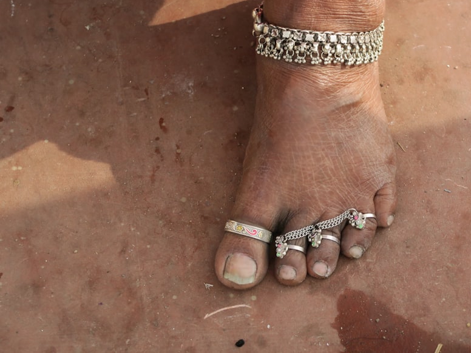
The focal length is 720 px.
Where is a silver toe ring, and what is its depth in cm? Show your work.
Pixel: (318, 231)
Edge pixels: (277, 247), (371, 213)
Apparent size = √((371 - 277)² + (247 - 213)²) = 100 px
Physical size ≈ 5.6 cm
Distance = focal length · physical size / apparent size = 720 · 5.6 / 100 = 40.3 cm
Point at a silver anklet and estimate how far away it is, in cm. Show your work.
Pixel: (316, 43)
Edge pixels: (253, 34), (380, 51)
Apparent size = √((380 - 253)² + (51 - 34)²) = 128 px
Physical size ≈ 7.2 cm
Distance = focal length · physical size / apparent size = 720 · 7.2 / 128 = 40.5 cm
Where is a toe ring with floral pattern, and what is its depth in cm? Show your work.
Pixel: (248, 231)
Edge pixels: (226, 224), (271, 237)
Apparent size = √((271 - 226)² + (237 - 224)²) = 47 px
Physical size ≈ 2.6 cm
Distance = focal length · physical size / apparent size = 720 · 2.6 / 47 = 39.8 cm
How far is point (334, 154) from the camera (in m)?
0.409
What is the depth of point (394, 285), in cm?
39.8
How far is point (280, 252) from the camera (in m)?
0.393
